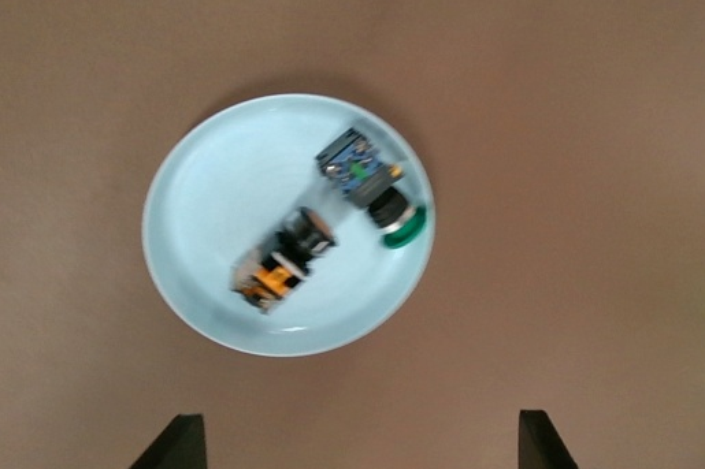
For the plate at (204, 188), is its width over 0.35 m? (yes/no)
no

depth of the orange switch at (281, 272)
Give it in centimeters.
The depth is 33.1 cm.

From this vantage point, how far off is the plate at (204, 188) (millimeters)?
About 337 mm.

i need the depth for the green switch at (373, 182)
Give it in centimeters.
Maybe 33.5 cm.

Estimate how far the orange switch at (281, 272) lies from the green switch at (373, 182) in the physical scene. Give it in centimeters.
Around 8.0 cm.

